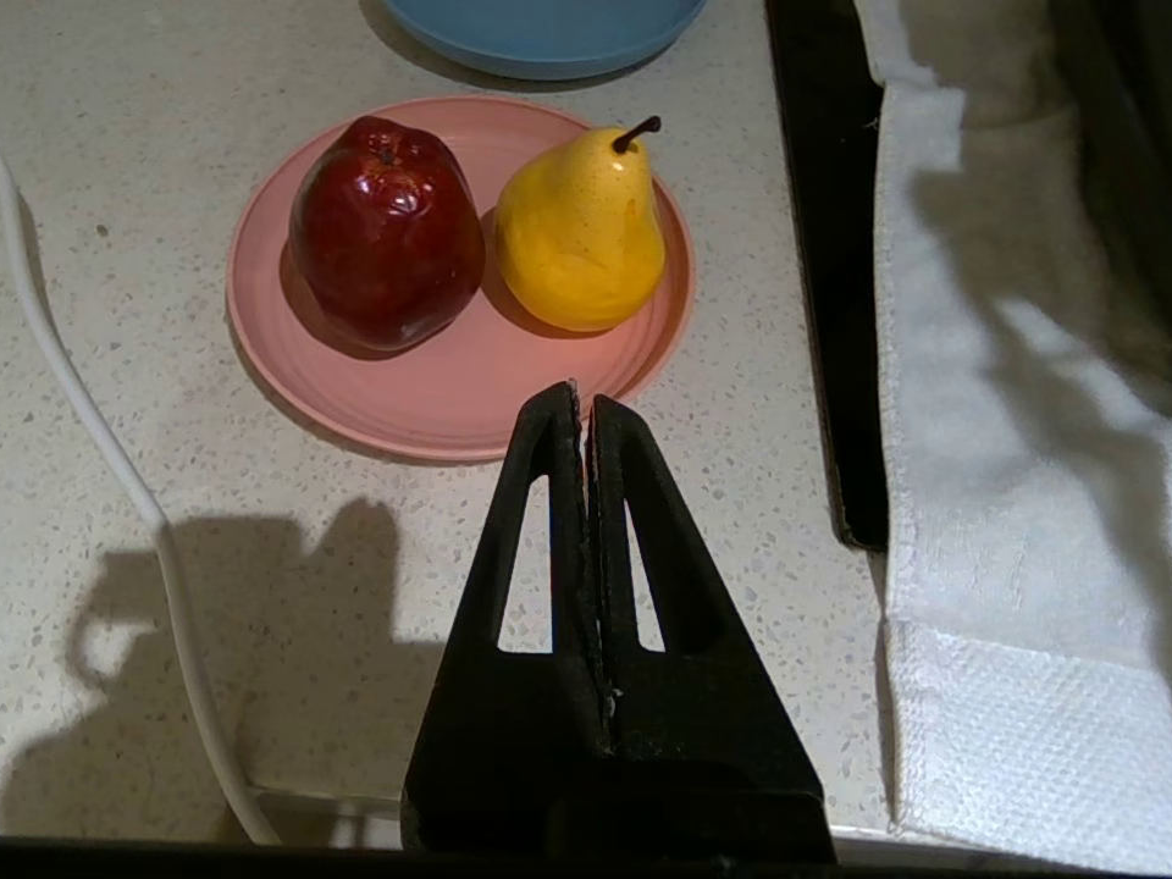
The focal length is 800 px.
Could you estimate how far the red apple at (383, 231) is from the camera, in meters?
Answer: Approximately 0.275 m.
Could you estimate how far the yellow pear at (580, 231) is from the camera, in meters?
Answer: Approximately 0.293 m.
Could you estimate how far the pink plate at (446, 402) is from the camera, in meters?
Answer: Approximately 0.326 m.
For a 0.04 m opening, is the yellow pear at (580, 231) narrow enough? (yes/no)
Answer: No.
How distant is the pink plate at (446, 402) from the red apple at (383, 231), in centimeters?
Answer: Approximately 7.8 cm.
